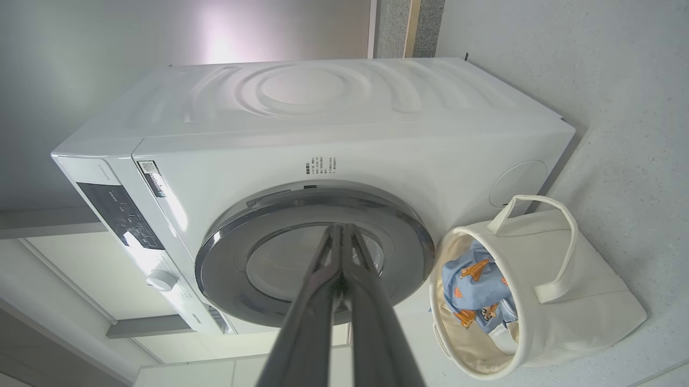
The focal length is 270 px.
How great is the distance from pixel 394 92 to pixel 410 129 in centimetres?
16.0

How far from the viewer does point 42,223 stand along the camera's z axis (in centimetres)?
120.4

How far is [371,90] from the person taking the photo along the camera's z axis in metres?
0.556

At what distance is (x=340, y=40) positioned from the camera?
3.807ft

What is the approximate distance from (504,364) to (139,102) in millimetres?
804

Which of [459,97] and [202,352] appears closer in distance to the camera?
[459,97]

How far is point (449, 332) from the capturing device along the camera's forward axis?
0.596m

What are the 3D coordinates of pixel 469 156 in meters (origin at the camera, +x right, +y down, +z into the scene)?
(0.214, -0.061, 0.444)

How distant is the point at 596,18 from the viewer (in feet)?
1.390

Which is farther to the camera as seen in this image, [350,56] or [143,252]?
[350,56]

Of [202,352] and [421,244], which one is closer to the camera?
[421,244]

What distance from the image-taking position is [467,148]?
0.433 m

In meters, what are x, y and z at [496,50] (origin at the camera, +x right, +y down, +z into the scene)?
(0.389, -0.358, 0.652)

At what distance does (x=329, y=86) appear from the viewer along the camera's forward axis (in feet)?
1.833

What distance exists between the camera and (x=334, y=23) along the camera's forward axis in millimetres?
1120

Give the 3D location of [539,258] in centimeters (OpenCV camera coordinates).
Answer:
(30.2, 10.1, 39.8)

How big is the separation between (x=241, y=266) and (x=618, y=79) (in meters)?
0.747

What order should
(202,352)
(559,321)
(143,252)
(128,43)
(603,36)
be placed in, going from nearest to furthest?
1. (559,321)
2. (603,36)
3. (143,252)
4. (128,43)
5. (202,352)

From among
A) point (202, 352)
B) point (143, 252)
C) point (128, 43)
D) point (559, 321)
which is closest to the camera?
point (559, 321)

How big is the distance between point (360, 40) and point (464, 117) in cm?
90.3

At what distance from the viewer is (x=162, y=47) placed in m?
1.056

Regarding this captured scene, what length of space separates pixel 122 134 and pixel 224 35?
2.913ft

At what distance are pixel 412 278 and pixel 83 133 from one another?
0.670 metres
